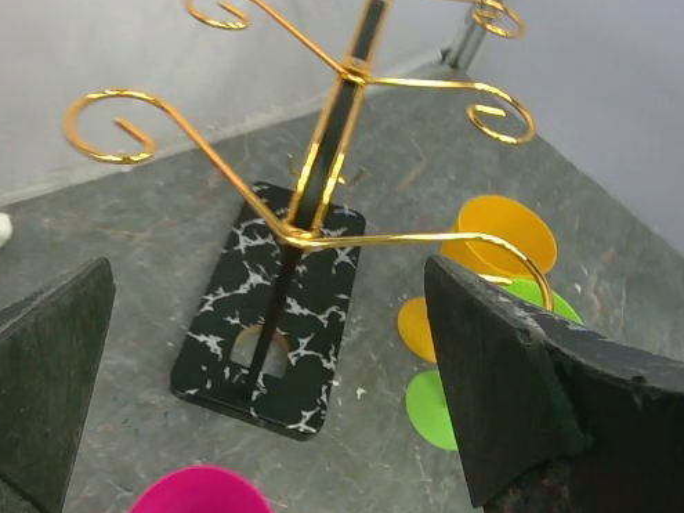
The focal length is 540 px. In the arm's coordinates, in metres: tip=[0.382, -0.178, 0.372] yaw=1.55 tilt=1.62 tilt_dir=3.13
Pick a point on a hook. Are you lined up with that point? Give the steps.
Hook: at (232, 10)
Going straight down, the gripper lands at: (218, 475)
Error right in the image: about -0.016 m, ignoring height (the point only appears right of the landing spot because of the viewpoint)
Error up in the image: about 0.393 m
Image right, in the arm's axes = (cos(yaw), sin(yaw)) = (cos(1.55), sin(1.55)) = (0.021, 1.000)
Image up, in the arm's axes = (-sin(yaw), cos(yaw)) = (-1.000, 0.021)
Move = error right * image right + error up * image up = -0.016 * (0.021, 1.000) + 0.393 * (-1.000, 0.021) = (-0.393, -0.008) m
Goal = tip + move = (0.382, -0.178) + (-0.393, -0.008) = (-0.011, -0.186) m
Distance to move = sqrt((-0.393)^2 + (-0.008)^2) = 0.393 m
Lined up (within 0.02 m)? 0.393 >= 0.02, so no
